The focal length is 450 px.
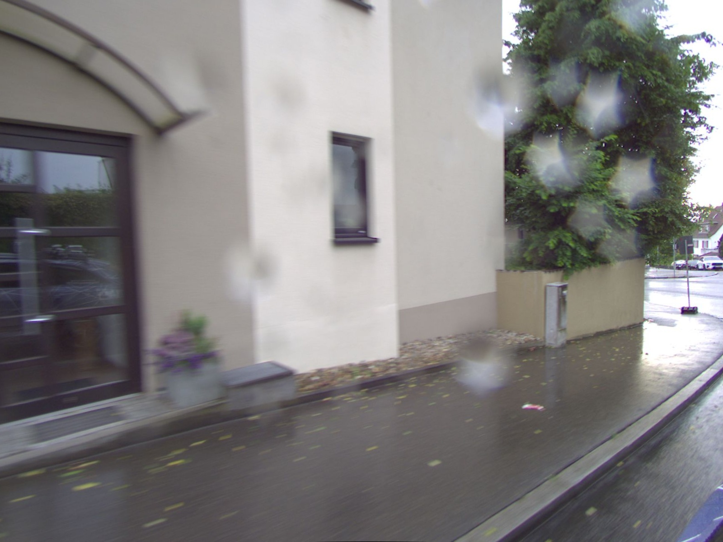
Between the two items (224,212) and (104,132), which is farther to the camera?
(224,212)

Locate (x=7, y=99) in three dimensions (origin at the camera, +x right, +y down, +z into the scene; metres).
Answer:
(-2.53, -1.18, 3.27)

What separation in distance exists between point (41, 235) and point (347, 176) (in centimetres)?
352

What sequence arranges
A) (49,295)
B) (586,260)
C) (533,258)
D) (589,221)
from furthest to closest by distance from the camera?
(533,258) > (586,260) > (589,221) > (49,295)

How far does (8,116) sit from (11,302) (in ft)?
19.3

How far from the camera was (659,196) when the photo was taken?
10370 millimetres

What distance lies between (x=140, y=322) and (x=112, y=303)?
0.92ft

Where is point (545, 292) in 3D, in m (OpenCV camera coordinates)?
(3.28, 0.37, 7.91)

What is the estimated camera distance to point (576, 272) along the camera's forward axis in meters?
8.74

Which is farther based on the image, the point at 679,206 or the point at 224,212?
the point at 679,206

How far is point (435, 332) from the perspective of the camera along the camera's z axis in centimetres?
736

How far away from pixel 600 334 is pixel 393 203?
623cm

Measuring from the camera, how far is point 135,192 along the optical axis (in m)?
3.92

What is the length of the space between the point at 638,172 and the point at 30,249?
1162 centimetres

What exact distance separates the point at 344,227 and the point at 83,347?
3.10 m

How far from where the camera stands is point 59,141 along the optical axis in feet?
11.7

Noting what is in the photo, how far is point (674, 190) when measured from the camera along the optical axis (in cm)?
1120

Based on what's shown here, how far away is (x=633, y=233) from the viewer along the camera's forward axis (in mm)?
10666

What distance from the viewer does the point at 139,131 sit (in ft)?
12.6

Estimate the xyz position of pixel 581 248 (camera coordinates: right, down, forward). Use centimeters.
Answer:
(407, -39, 817)

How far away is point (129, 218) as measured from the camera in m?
3.96

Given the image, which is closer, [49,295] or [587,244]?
[49,295]

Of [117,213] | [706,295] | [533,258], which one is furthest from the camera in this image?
[706,295]
